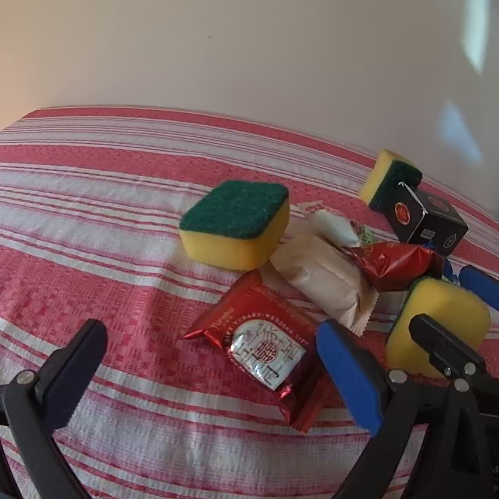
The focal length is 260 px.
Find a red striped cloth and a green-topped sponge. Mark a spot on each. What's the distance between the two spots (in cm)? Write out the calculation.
Red striped cloth: pixel (47, 229), depth: about 17.6 cm
Green-topped sponge: pixel (236, 225), depth: about 15.7 cm
Gap in the image plane: about 14.2 cm
Depth gap = 17.6 - 15.7 = 1.9 cm
Distance = sqrt(gap in the image plane^2 + depth gap^2) = sqrt(14.2^2 + 1.9^2) = 14.3 cm
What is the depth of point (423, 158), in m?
0.377
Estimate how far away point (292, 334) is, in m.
0.118
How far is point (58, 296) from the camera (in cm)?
14.0
